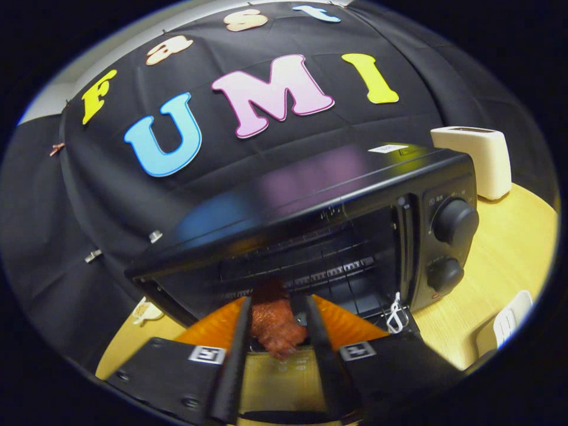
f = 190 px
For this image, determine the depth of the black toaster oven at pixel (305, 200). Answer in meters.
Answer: Roughly 0.121 metres
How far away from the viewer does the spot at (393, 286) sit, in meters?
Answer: Roughly 0.150 metres
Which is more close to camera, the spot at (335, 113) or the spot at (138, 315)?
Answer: The spot at (138, 315)
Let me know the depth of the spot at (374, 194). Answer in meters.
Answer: Roughly 0.100 metres
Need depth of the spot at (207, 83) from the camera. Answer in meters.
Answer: Roughly 0.503 metres
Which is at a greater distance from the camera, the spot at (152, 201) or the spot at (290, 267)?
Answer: The spot at (152, 201)
